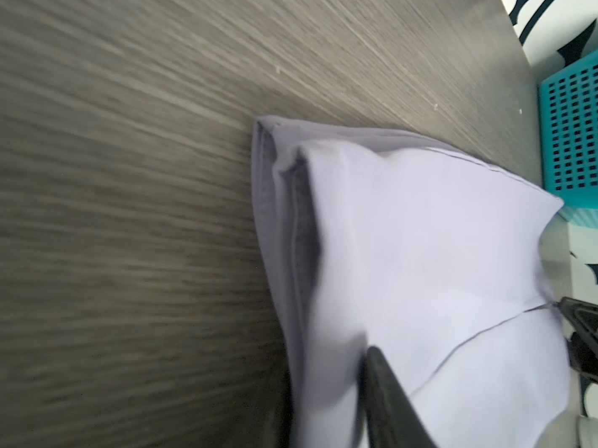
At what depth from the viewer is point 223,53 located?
0.090m

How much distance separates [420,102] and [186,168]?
0.148 meters

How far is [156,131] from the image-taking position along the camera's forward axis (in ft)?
0.257

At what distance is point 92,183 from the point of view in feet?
0.231

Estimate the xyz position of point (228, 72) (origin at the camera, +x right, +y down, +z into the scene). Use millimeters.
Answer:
(-22, -46, 91)

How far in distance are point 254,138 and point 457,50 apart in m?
0.212

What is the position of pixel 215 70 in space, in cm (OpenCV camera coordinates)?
(-2.5, -4.5, 8.8)

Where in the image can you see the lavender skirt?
[437,247]

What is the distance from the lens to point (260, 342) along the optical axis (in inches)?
3.79

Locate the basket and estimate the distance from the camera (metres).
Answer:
[586,129], 0.360 metres

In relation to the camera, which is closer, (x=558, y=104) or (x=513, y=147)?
(x=513, y=147)

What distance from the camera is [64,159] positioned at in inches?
2.66

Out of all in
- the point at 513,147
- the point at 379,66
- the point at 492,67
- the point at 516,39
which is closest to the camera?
the point at 379,66

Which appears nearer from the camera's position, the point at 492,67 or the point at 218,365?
the point at 218,365

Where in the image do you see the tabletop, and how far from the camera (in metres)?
(87,182), 0.070 metres

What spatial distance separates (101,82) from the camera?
0.072 metres

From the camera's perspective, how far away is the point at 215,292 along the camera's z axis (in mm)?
88

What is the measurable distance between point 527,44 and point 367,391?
57.4cm

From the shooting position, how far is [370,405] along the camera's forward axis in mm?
79

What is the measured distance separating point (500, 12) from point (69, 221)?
1.450ft
